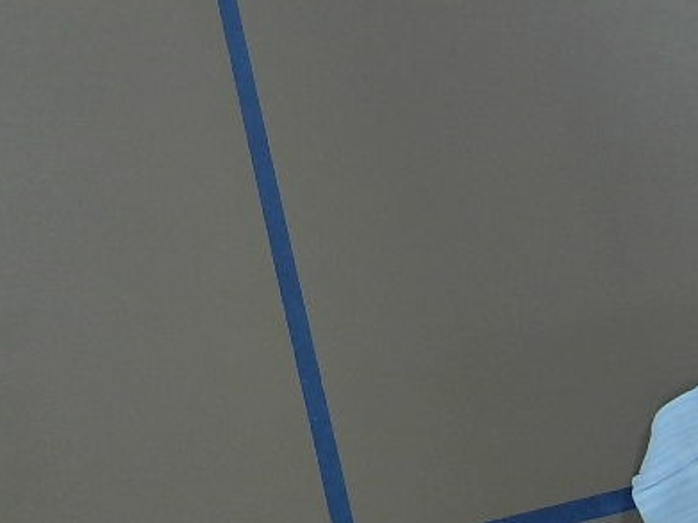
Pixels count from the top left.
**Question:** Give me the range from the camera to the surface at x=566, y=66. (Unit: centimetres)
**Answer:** 42.3 centimetres or so.

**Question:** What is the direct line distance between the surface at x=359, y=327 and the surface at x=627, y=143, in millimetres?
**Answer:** Looks like 161 millimetres.

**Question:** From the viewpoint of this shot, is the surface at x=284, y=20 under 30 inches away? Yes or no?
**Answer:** yes

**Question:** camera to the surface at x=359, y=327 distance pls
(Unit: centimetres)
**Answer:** It's roughly 39.3 centimetres from the lens.

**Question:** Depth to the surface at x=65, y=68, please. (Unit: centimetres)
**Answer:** It's roughly 44.5 centimetres from the lens.

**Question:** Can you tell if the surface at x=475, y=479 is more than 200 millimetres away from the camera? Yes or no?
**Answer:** yes

